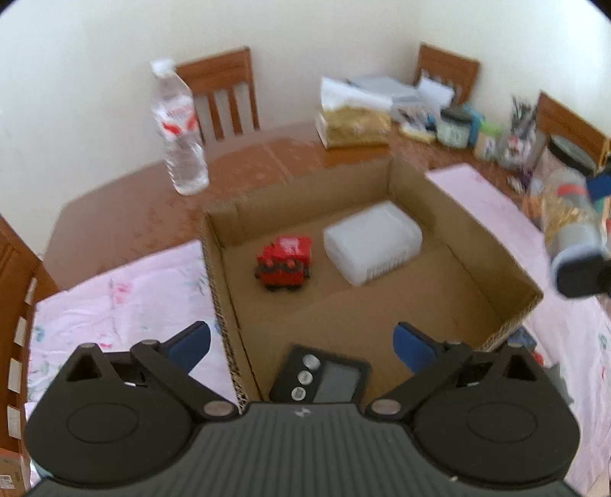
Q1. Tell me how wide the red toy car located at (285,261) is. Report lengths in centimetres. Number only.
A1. 5.1

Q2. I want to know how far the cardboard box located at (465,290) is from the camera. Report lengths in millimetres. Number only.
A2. 262

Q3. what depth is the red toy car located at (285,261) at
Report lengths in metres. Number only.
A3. 0.270

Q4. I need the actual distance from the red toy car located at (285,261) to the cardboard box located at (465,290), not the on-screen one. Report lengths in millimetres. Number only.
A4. 190

